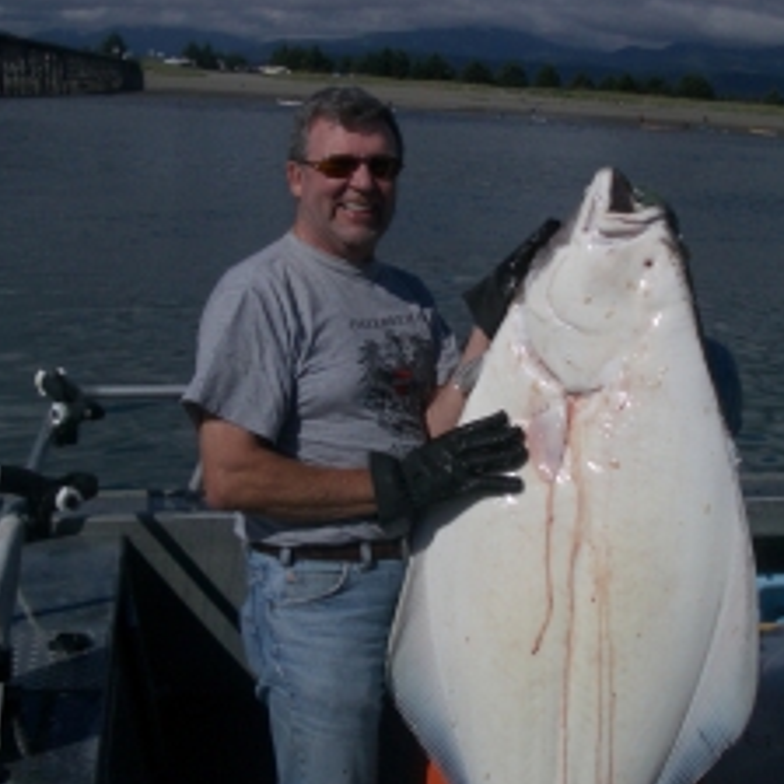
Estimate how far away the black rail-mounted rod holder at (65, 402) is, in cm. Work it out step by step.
Edges: (50, 368), (73, 444)
Real span ≈ 21.0 cm
Span in the image = √((73 − 50)² + (444 − 368)²) = 79 px
Focal length ≈ 1390 px
Depth = focal length × real span ÷ span in the image = 1390 × 21.0 ÷ 79 = 369.5 cm
